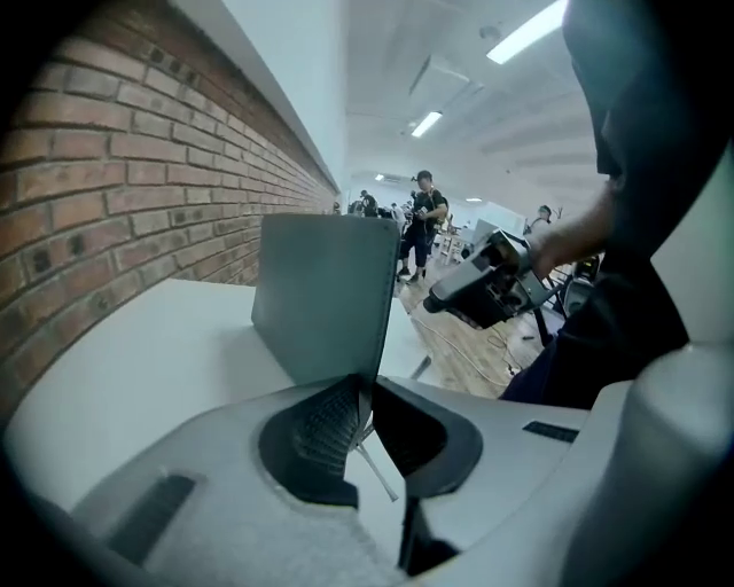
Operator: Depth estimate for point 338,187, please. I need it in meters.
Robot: 3.335 m
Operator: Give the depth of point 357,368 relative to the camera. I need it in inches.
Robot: 4.3 in
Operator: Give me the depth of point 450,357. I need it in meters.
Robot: 1.396 m
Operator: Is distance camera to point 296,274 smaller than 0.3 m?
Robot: yes
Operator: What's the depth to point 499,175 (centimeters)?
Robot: 344.1 cm
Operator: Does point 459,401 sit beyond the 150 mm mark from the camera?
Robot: no
